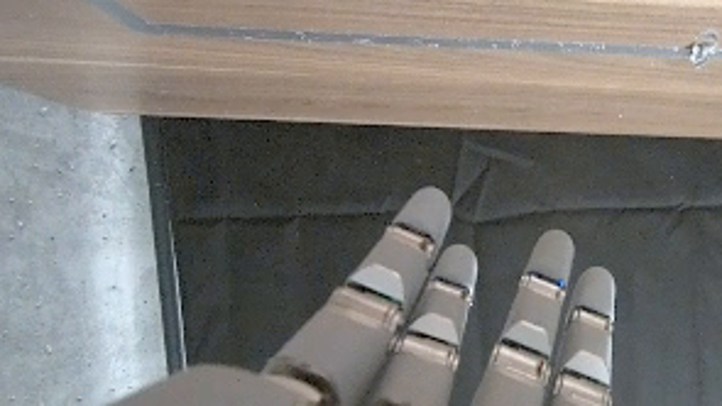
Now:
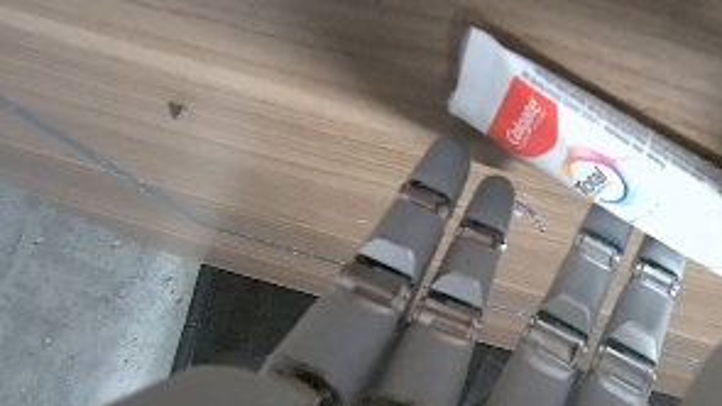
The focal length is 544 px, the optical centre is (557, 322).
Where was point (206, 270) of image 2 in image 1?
[149, 122]
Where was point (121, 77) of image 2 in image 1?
out of view
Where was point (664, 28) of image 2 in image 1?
out of view
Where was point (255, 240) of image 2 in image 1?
[200, 34]
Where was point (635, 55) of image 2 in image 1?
out of view
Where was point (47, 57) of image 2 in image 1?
out of view
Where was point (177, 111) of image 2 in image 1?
out of view
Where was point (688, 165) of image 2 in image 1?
out of view
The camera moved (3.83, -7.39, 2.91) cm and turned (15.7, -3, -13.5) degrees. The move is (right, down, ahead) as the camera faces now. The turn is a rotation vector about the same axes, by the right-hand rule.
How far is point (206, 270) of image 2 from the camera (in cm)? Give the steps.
Same point in image 1: (149, 122)
Lens distortion: small, but non-square pixels can throw off triangulation
Depth ≈ 70.4 cm
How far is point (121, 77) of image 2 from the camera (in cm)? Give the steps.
Same point in image 1: out of view, so can't triangulate
Depth ≈ 19.8 cm
